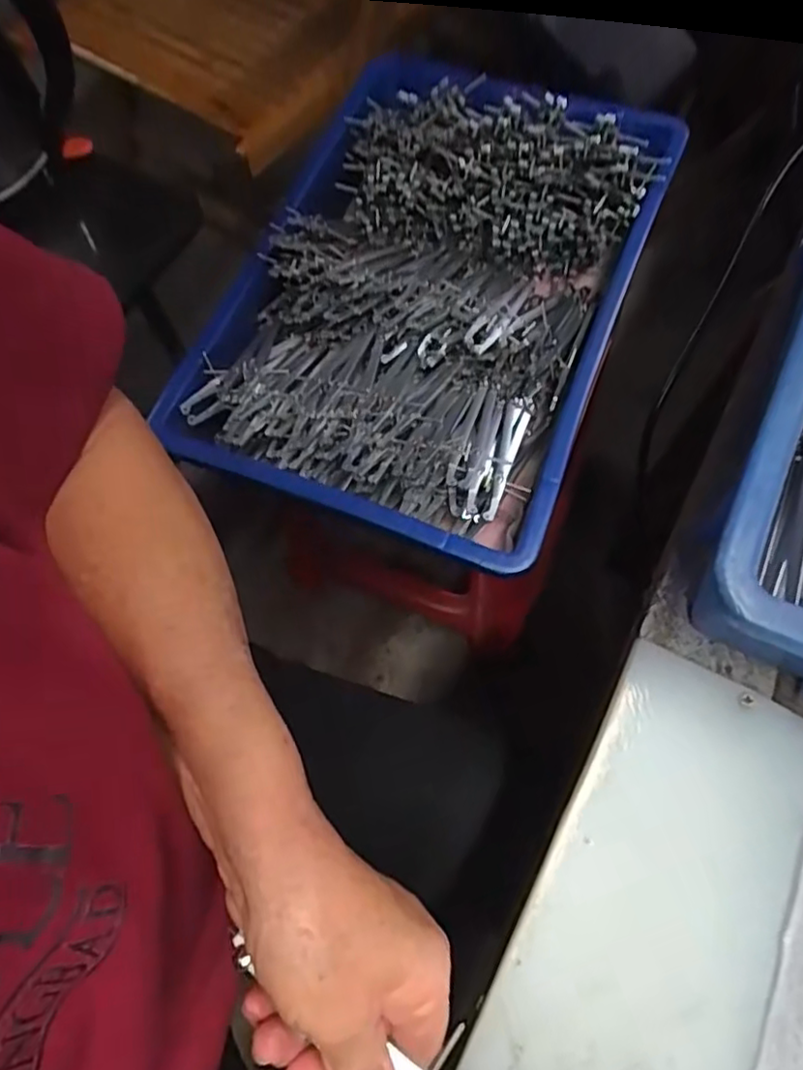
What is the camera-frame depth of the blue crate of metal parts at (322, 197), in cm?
49.3
